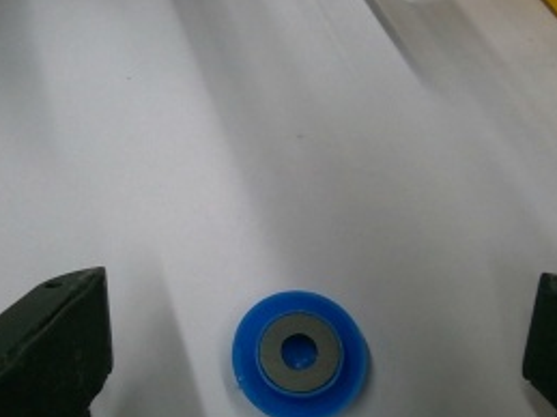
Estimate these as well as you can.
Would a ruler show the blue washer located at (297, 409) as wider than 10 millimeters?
Yes.

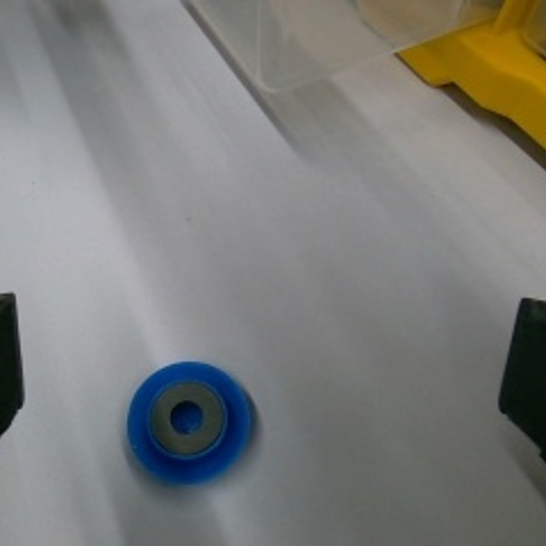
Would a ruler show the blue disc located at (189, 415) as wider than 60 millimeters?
No.

